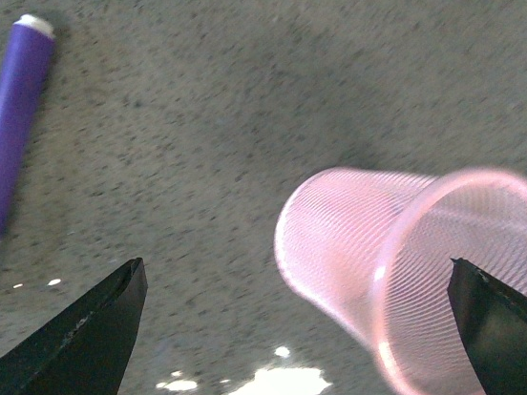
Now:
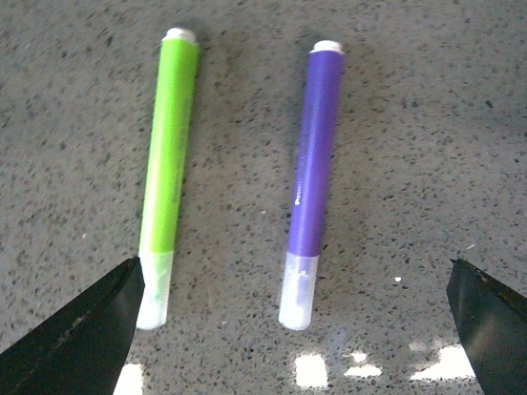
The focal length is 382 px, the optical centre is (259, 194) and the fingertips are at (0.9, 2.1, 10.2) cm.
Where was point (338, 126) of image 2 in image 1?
[46, 111]
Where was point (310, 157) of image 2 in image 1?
out of view
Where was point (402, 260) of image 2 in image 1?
[106, 262]
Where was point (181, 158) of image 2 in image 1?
out of view
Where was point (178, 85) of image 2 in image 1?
out of view
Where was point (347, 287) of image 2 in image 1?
[37, 283]
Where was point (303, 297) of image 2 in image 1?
out of view
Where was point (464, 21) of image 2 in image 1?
[199, 36]
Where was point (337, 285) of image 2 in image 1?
[25, 280]
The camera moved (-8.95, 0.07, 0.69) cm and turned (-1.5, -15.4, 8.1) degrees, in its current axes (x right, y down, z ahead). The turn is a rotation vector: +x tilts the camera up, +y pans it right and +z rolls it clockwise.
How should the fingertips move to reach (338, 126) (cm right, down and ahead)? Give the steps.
In image 1: (46, 111)
Lens distortion: small
With the camera's turn undone = (46, 111) rotated by (1.5, 15.4, -8.1) degrees = (156, 131)
Disparity in x = 156 - 338 = -182 px
Pixels from centre = 156 - 259 = -103 px
Depth = (focal length × move right - pixels from centre × move ahead) / disparity = (382 × (-8.95) - (-103) × 0.69) / (-182) = (-3418.9 - (-71.07)) / (-182) = -3347.83 / (-182) = 18.4 cm
Right of the camera = (x - centre x) × depth / focal length = (338 - 259) × 18.4 / 382 = 3.8 cm
Down from the camera = (y - centre y) × depth / focal length = (126 - 194) × 18.4 / 382 = -3.3 cm
Offset = (right, down, depth) - fingertips = (3.8, -3.3, 18.4) - (0.9, 2.1, 10.2) = (2.9, -5.4, 8.2) cm
Would closing now pinch that exact spot? no
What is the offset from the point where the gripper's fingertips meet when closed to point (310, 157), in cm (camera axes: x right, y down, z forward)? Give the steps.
In image 1: out of view, so can't triangulate
Depth by eye ≈ 17.1 cm
Right of the camera = (x - centre x) × depth / focal length = (310 - 259) × 17.1 / 382 = 2.3 cm
Down from the camera = (y - centre y) × depth / focal length = (157 - 194) × 17.1 / 382 = -1.7 cm
Offset = (right, down, depth) - fingertips = (2.3, -1.7, 17.1) - (0.9, 2.1, 10.2) = (1.4, -3.8, 6.9) cm
Would closing now pinch that exact spot? no
